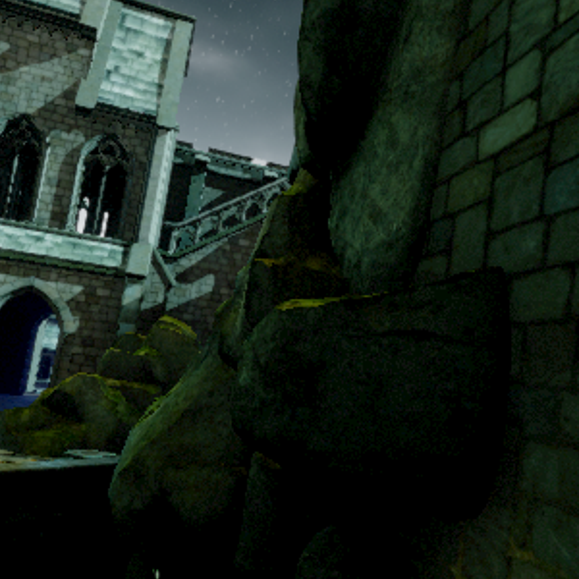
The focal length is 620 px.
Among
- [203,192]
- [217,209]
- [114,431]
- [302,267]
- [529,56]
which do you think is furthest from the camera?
[203,192]

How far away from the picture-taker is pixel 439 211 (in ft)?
23.0

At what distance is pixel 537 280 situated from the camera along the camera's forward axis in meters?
4.84

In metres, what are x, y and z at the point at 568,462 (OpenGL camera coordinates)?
(1.98, -1.23, -4.10)

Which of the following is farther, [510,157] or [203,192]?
[203,192]

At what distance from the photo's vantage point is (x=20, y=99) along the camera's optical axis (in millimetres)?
26640

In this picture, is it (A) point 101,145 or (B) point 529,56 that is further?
(A) point 101,145

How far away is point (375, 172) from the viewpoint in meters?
8.45

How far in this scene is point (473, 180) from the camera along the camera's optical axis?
627cm

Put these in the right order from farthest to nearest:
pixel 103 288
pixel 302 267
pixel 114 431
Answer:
pixel 103 288, pixel 114 431, pixel 302 267

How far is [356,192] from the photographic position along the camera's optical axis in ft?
29.2

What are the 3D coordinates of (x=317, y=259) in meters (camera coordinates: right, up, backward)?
(0.60, 0.55, -11.77)

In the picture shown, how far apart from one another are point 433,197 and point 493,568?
164 inches

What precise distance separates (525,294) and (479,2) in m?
3.83

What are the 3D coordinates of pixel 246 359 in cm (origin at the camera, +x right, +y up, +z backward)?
(-44, -80, -711)

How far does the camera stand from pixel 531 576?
4.29 meters

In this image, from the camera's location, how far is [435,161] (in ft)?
23.9

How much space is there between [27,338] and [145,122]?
1470cm

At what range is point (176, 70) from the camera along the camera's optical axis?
28845 mm

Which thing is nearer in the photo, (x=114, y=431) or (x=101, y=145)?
(x=114, y=431)

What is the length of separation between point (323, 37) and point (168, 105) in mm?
19678

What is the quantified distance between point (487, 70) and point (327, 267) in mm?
5728

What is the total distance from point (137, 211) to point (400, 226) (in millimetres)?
20920
